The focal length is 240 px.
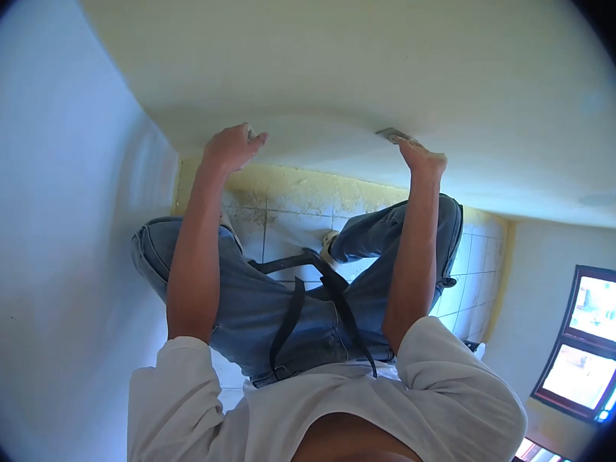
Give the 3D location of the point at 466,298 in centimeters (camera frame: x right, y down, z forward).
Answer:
(127.7, 53.3, 151.6)

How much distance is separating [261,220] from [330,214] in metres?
0.309

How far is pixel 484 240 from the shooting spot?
1545mm

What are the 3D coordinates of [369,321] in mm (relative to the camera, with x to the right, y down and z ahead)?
(126, 184, 444)

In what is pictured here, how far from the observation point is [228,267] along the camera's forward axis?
40.5cm

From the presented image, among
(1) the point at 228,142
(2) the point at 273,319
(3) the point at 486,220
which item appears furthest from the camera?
(3) the point at 486,220

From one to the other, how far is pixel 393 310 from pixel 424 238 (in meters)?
0.135

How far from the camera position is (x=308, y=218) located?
1.020 metres

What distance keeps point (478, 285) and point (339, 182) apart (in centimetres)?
155.8

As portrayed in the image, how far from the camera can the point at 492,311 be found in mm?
1648

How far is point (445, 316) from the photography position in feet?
4.823

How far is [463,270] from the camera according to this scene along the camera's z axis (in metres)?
1.466

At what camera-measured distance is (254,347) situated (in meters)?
0.391

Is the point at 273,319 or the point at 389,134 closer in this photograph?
the point at 273,319

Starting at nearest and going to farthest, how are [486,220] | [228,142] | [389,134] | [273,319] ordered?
1. [228,142]
2. [273,319]
3. [389,134]
4. [486,220]

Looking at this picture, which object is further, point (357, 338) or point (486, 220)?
point (486, 220)

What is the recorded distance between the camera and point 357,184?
1.079 m

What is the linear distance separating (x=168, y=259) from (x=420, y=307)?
0.428 m

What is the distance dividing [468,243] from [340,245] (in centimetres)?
126.2

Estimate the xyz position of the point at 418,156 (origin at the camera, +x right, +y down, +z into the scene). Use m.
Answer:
(0.202, -0.134, 0.379)

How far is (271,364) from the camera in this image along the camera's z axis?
39.4 cm

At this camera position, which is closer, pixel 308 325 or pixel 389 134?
pixel 308 325

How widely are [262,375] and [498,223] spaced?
83.95 inches
